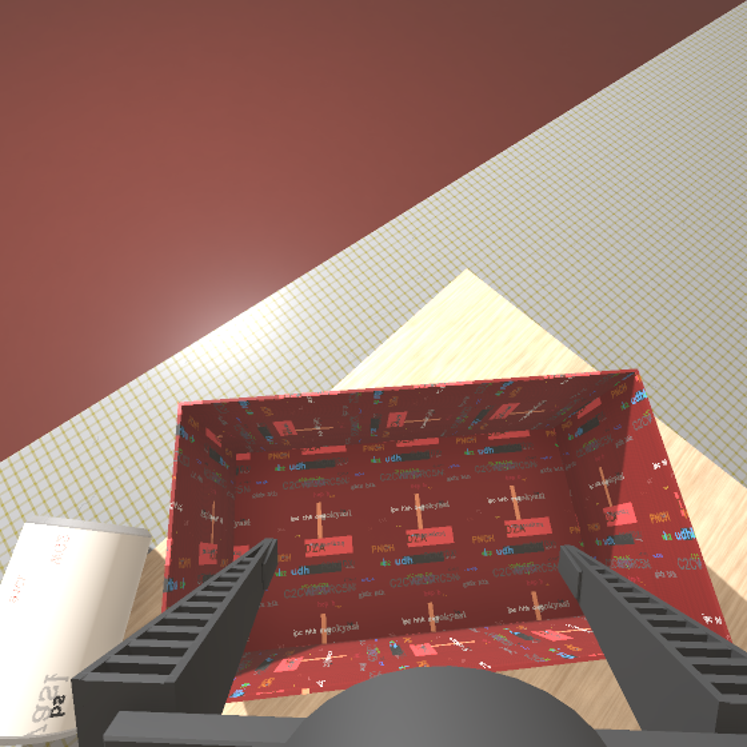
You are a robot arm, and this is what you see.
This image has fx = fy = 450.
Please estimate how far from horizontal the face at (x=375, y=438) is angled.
About 88°.
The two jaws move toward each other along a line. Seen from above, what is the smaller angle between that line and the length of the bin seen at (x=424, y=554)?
About 6°.
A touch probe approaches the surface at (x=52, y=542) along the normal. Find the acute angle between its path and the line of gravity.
About 1°.
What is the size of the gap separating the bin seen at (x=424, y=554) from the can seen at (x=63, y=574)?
About 5 cm.
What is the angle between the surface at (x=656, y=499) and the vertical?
About 0°.
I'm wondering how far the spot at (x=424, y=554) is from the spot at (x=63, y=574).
About 23 cm.
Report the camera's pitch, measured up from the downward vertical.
About 23°.
